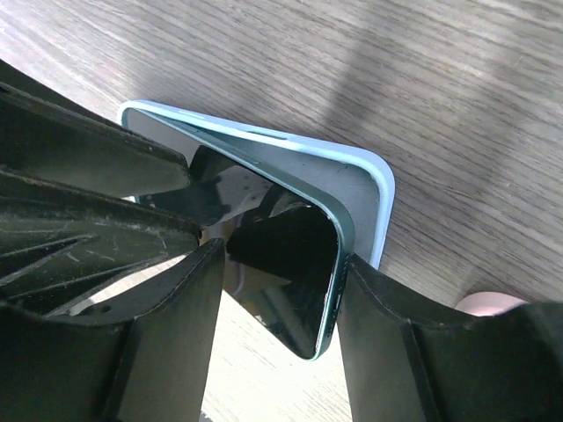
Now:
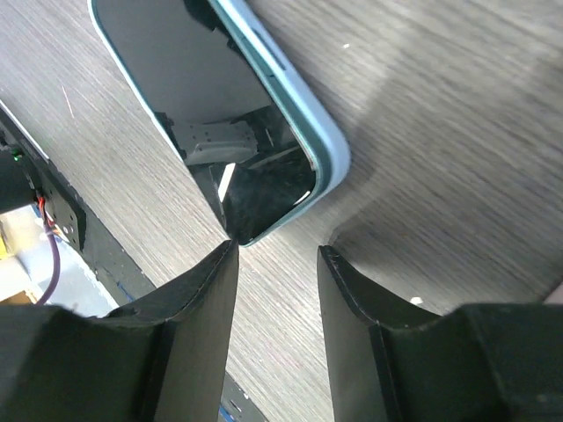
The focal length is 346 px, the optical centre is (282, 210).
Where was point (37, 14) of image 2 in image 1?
hidden
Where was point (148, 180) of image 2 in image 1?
hidden
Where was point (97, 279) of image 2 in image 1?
hidden
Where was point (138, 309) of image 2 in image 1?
on the gripper
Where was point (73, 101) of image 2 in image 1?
hidden
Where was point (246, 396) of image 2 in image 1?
out of view
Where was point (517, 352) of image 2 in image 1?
on the gripper
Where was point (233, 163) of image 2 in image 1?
moved
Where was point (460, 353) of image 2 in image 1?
on the gripper
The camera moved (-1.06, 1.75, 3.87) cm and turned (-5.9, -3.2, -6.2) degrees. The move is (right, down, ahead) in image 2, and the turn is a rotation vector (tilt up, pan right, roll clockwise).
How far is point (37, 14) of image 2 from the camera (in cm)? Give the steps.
Same point in image 1: hidden, so can't triangulate
Depth by eye ≈ 23.7 cm
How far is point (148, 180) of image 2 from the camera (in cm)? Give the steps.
Same point in image 1: hidden, so can't triangulate
Depth by eye ≈ 23.1 cm
